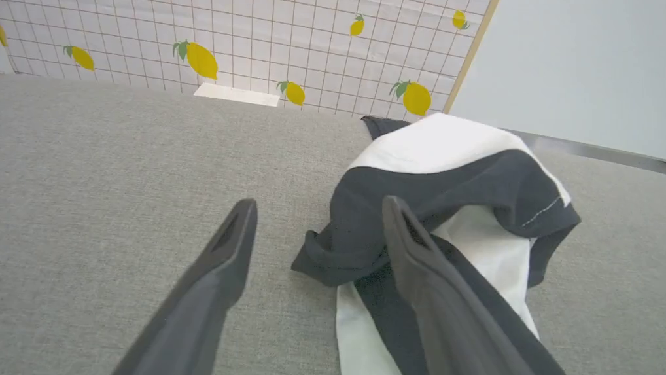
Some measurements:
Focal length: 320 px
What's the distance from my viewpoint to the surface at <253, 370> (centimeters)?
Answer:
~16.4 centimeters
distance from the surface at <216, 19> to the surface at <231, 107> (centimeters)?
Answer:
~50.7 centimeters
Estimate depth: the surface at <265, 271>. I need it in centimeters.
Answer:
~20.8 centimeters
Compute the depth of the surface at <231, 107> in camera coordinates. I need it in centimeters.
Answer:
~37.1 centimeters
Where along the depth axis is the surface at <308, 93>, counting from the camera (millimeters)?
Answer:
~862 millimeters
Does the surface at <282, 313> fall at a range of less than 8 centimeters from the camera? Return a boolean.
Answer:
false
